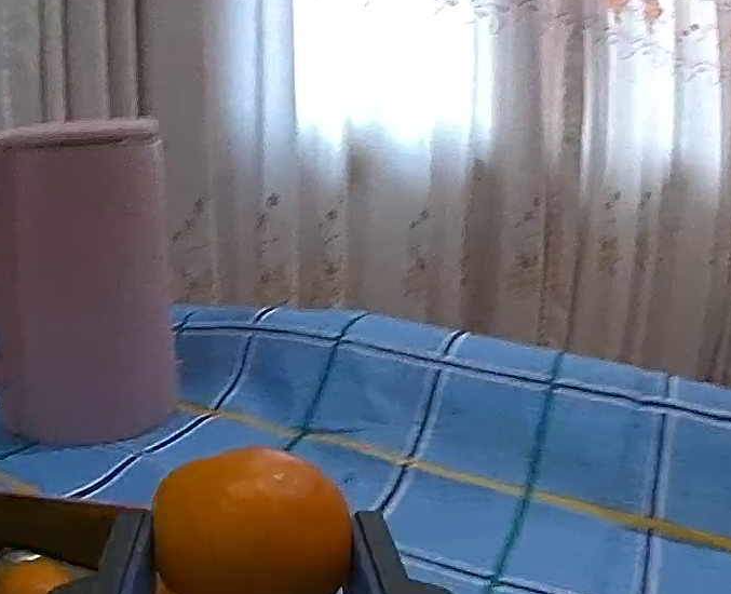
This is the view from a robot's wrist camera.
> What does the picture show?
A gripper holds an orange fruit near a blue checked cloth with a pink container on it, in front of patterned curtains and a bright window.
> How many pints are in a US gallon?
There are eight US pints in a US gallon.
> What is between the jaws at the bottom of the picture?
A round orange fruit
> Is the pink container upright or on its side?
The pink container is standing upright.
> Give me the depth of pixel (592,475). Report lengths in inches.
14.8 inches
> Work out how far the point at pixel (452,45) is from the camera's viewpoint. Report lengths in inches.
51.7 inches
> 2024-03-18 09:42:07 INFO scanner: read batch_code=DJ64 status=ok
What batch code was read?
The batch code read was DJ64.
